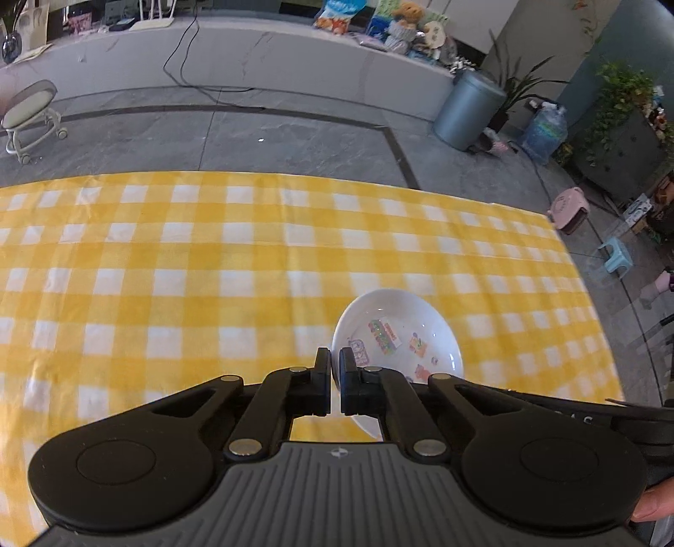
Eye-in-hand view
Is the gap between the camera and the metal bin at (468,110) smaller than 90 centimetres? Write 1 for yes and 0 for no.
0
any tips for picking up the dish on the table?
Grip it gently by the rim and keep it level as you lift.
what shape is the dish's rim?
round
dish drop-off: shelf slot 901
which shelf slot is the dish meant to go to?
slot 901
Tell me the distance between the camera and the yellow checked tablecloth at (190,274). No need to be exact.
About 27 centimetres.
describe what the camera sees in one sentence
A black gripper is over a table with a yellow and white checked cloth and a white dish on it, with a grey tiled floor, a bin and some plants in the background.
